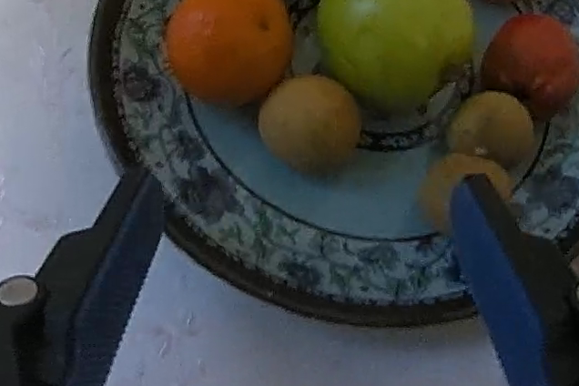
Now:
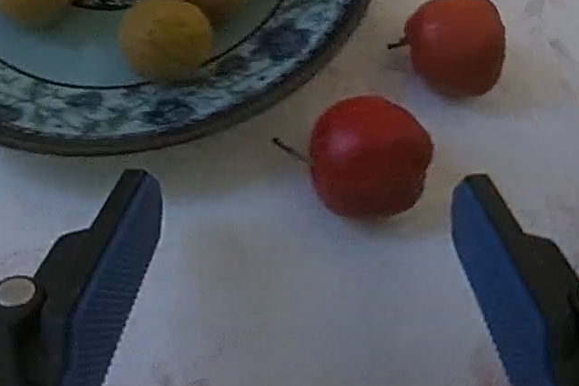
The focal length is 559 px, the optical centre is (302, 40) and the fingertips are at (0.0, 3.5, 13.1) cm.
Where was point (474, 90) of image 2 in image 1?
out of view
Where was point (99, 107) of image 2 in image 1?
[396, 263]
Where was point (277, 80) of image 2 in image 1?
[562, 235]
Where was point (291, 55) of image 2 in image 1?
[567, 206]
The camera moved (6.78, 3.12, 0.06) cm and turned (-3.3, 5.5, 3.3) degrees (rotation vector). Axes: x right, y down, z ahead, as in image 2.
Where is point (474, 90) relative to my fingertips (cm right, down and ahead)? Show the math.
In image 1: out of view, so can't triangulate
Depth by eye ~ 15.5 cm
Right of the camera ~ 5.0 cm
Down from the camera ~ 1.5 cm
Offset = (right, down, depth) - fingertips = (5.0, 1.5, 15.5) - (0.0, 3.5, 13.1) = (5.0, -2.0, 2.4) cm
Between the fingers? no
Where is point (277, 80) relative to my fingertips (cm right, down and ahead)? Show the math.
In image 1: (562, 235)
Lens distortion: too large to triangulate
Depth by eye ~ 14.3 cm
Right of the camera = (x - centre x) * depth / focal length = (277 - 302) * 14.3 / 559 = -0.6 cm
Down from the camera = (y - centre y) * depth / focal length = (80 - 40) * 14.3 / 559 = 1.0 cm
Offset = (right, down, depth) - fingertips = (-0.6, 1.0, 14.3) - (0.0, 3.5, 13.1) = (-0.6, -2.5, 1.2) cm
Between the fingers? no
